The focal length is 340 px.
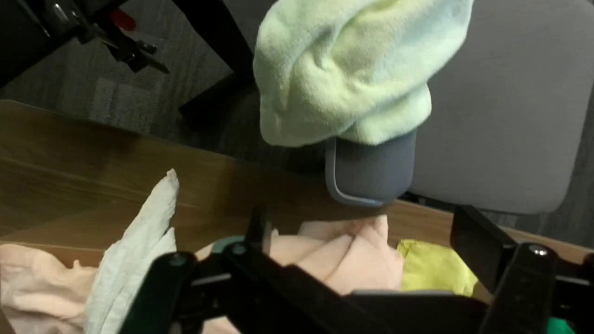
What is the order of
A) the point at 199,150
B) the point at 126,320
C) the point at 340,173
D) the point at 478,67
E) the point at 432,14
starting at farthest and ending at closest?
the point at 478,67 → the point at 199,150 → the point at 340,173 → the point at 432,14 → the point at 126,320

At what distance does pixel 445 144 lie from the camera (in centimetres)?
77.5

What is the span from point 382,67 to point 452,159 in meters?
0.604

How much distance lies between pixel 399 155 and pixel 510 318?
258mm

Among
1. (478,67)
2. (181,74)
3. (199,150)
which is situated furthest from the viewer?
(181,74)

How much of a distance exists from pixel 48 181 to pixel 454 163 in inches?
33.07

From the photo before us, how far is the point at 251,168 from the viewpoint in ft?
2.091

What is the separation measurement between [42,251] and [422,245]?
57.7cm

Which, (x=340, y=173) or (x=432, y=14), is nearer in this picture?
(x=432, y=14)

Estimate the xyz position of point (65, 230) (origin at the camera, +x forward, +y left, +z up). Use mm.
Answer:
(445, 305, -81)

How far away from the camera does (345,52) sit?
0.247 meters

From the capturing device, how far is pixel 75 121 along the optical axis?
25.05 inches

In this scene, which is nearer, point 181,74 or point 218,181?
point 218,181

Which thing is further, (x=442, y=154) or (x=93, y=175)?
(x=442, y=154)

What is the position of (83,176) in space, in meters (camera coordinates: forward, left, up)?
(0.643, 0.405, -0.014)

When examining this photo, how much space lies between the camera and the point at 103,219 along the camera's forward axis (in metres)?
0.522

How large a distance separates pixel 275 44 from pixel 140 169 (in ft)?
1.604

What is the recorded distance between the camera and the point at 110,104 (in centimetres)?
136.4

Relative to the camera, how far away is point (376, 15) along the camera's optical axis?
239 millimetres

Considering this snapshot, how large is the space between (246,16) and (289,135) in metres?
1.177

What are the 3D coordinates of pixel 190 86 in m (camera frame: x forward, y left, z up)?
(1.350, 0.426, 0.325)

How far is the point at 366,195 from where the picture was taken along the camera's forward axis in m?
0.302

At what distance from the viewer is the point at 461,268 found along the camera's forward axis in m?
0.615
